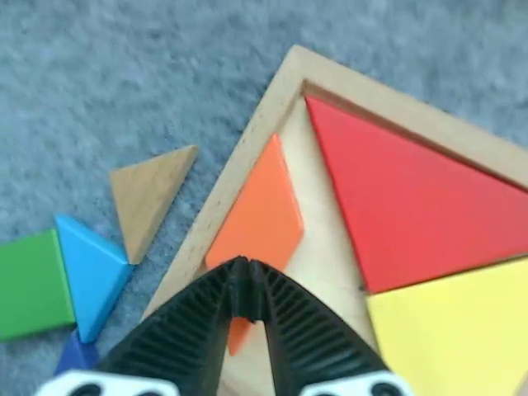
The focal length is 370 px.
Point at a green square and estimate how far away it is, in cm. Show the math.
Position in the image: (35, 303)
Edges: (18, 240), (38, 330)
Size in the image = √((38 − 18)² + (330 − 240)²) = 92 px
Actual size ≈ 3.3 cm
Distance from the camera = focal length × actual size / size in the image = 370 × 3.3 / 92 = 13.3 cm
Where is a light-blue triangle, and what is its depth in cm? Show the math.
Position in the image: (97, 267)
Edges: (69, 280), (132, 266)
Size in the image = √((132 − 69)² + (280 − 266)²) = 65 px
Actual size ≈ 2.3 cm
Distance from the camera = focal length × actual size / size in the image = 370 × 2.3 / 65 = 13.1 cm
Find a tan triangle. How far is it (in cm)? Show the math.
Position in the image: (145, 187)
Edges: (110, 177), (168, 207)
Size in the image = √((168 − 110)² + (207 − 177)²) = 65 px
Actual size ≈ 2.3 cm
Distance from the camera = focal length × actual size / size in the image = 370 × 2.3 / 65 = 13.1 cm
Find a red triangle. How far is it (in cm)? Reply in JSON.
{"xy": [426, 216], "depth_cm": 11.3}
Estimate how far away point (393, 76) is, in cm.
12.6
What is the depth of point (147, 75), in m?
0.141
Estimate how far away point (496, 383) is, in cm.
10.7
